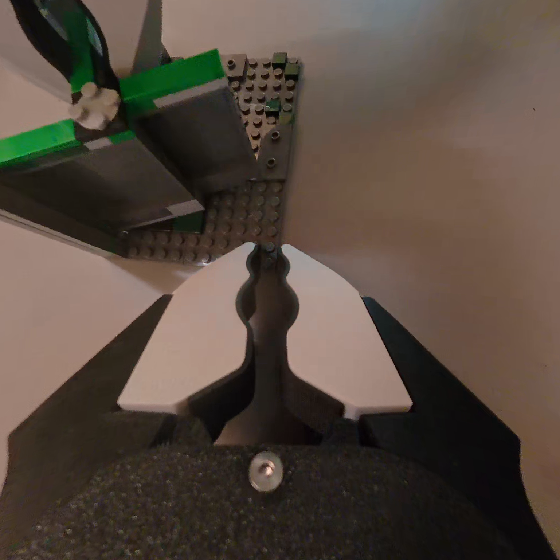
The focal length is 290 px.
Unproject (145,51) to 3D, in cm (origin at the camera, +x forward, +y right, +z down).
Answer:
(9.1, -4.4, -7.5)

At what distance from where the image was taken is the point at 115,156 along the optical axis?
95 millimetres

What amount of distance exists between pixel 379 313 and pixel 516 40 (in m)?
0.178

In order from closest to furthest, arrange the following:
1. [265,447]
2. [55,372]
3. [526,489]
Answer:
[265,447] → [526,489] → [55,372]

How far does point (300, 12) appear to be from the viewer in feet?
0.582

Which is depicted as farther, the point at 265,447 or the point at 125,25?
the point at 125,25

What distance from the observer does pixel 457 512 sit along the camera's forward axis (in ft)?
0.155

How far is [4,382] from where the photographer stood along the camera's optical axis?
153 millimetres

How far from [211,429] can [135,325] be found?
34mm

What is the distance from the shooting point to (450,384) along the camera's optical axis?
0.071m

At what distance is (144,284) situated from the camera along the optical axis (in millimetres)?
154

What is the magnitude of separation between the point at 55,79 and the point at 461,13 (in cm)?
20.7

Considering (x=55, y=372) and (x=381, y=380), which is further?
(x=55, y=372)

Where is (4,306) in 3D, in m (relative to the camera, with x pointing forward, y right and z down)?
(0.162, -0.156, 0.015)

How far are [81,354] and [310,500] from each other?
0.492 ft

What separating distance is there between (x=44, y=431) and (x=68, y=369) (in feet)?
0.373

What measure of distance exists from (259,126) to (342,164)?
5.2 centimetres

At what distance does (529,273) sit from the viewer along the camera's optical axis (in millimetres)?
132

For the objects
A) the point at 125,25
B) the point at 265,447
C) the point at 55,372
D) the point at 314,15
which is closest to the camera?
the point at 265,447

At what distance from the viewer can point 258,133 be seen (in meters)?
0.158

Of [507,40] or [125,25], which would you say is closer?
[125,25]

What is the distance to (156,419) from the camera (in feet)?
0.199

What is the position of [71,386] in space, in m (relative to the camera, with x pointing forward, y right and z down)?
(0.065, -0.047, 0.024)
